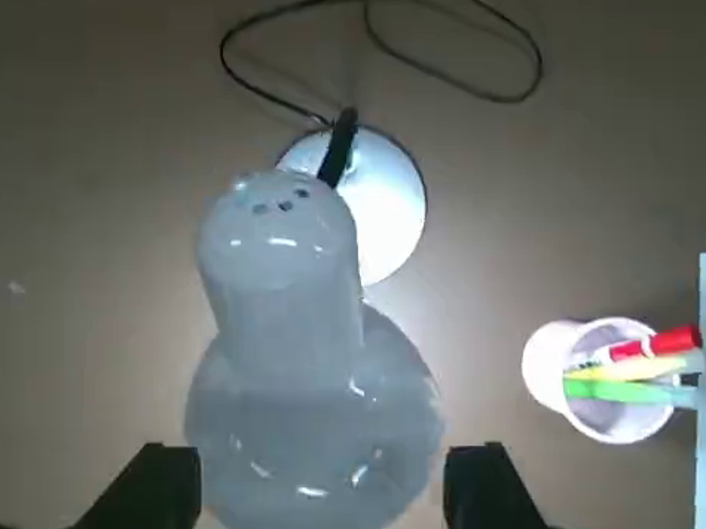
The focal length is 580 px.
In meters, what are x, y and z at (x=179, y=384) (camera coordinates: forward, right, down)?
(0.497, -0.150, 0.104)

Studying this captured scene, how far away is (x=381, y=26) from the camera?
1.704 feet

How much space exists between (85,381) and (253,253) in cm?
40.2

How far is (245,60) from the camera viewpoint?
0.517 meters

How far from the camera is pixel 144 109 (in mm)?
514

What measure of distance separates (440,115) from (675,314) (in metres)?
0.274

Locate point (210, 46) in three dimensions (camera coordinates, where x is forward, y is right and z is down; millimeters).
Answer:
(518, -128, -195)

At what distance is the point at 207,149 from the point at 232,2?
13.6 cm

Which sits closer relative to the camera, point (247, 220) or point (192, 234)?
point (247, 220)

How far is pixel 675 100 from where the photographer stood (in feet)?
1.690

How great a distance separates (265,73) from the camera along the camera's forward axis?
516mm

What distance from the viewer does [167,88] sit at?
51.5 centimetres

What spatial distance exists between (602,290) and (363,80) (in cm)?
28.3

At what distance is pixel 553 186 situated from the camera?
20.06 inches

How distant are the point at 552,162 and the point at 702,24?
0.192 m

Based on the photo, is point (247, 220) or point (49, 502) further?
point (49, 502)

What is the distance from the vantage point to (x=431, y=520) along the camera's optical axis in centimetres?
48.9

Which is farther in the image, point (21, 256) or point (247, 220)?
point (21, 256)

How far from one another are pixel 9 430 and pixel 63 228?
18.0cm

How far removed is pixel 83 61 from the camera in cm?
51.7

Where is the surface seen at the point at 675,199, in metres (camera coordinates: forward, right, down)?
(0.509, 0.289, -0.058)
